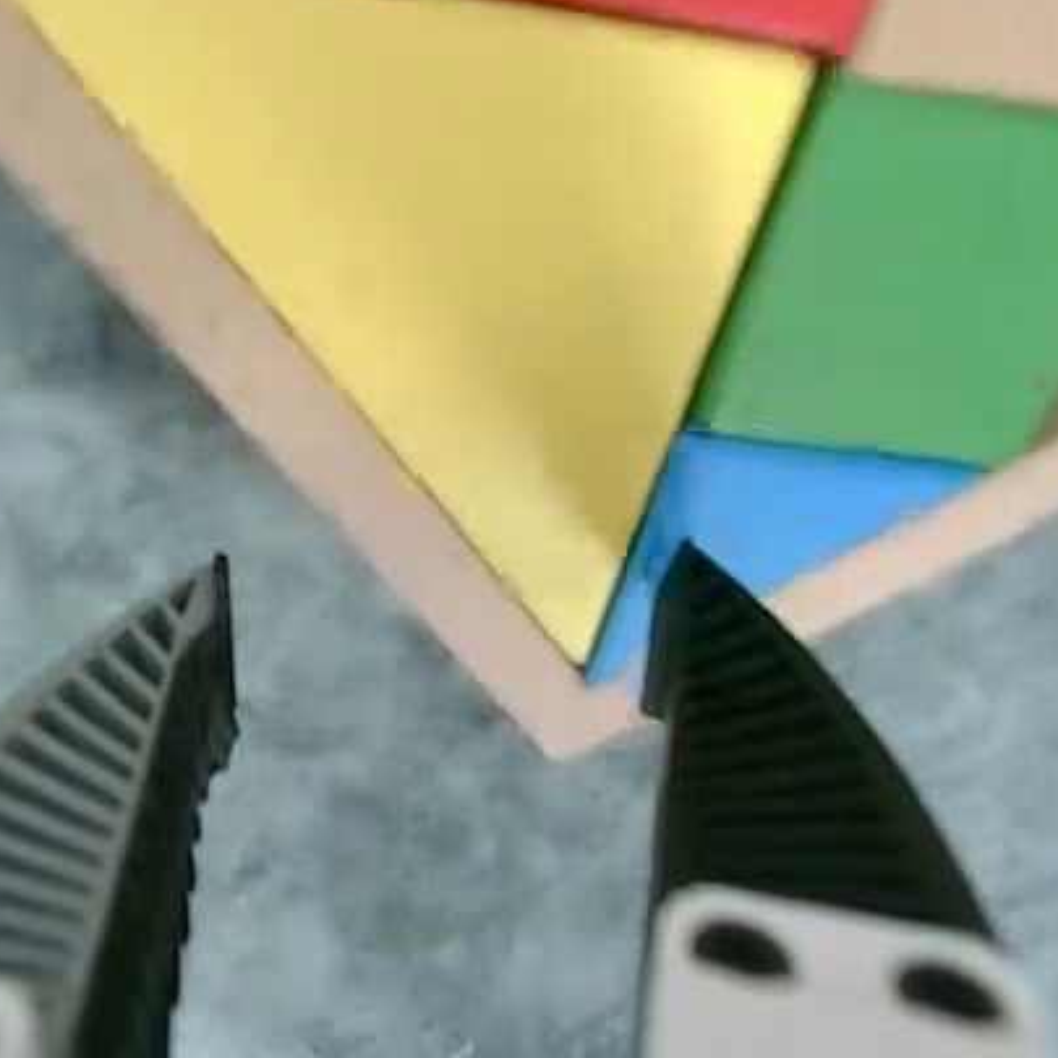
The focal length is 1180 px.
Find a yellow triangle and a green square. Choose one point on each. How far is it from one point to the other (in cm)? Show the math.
Yellow triangle: at (489, 202), depth ~ 10.5 cm
Green square: at (946, 236), depth ~ 10.8 cm
Difference across the image ~ 4.2 cm
Depth difference = 10.8 - 10.5 = 0.3 cm
Straight-line distance = sqrt(difference across the image**2 + depth difference**2) = sqrt(4.2**2 + 0.3**2) = 4.2 cm
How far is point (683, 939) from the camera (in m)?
0.07
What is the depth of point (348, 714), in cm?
14.9
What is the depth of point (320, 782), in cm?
15.4
